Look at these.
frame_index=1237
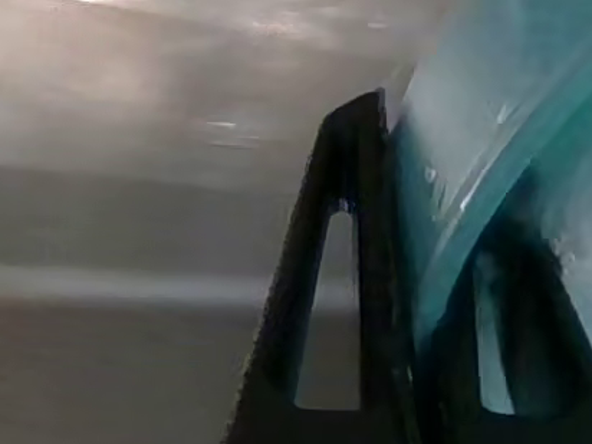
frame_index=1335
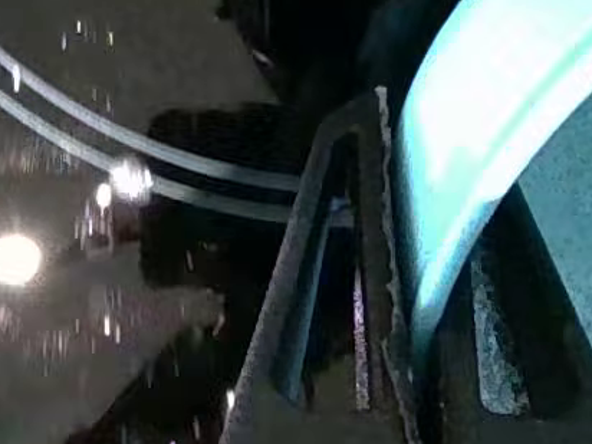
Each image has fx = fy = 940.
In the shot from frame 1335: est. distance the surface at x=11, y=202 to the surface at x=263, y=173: 2 inches
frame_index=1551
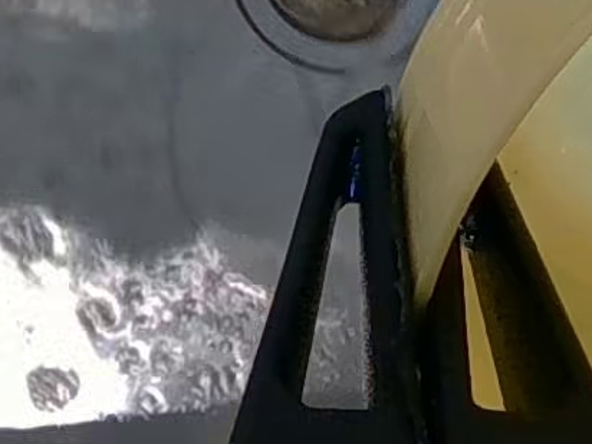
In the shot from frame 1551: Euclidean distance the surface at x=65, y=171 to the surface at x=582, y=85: 12 inches
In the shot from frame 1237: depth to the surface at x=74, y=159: 12 inches
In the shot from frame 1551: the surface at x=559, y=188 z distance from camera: 7 inches
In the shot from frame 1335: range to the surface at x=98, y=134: 6 inches
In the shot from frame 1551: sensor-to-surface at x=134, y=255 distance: 17 inches
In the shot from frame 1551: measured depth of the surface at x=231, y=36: 17 inches
